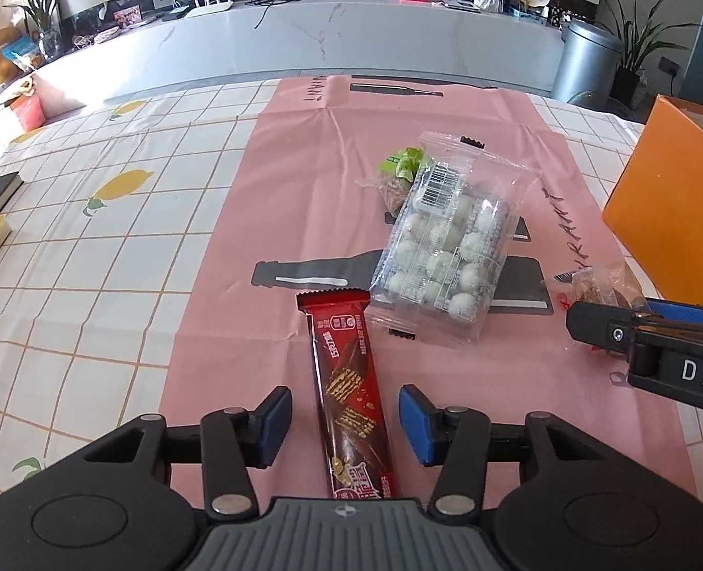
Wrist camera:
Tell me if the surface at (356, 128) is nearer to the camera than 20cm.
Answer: no
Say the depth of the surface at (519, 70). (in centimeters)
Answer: 132.2cm
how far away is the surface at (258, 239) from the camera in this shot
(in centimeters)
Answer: 22.5cm
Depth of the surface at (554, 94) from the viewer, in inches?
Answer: 51.1in
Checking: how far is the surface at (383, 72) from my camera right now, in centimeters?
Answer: 137.2cm
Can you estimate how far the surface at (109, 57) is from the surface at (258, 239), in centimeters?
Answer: 176.4cm
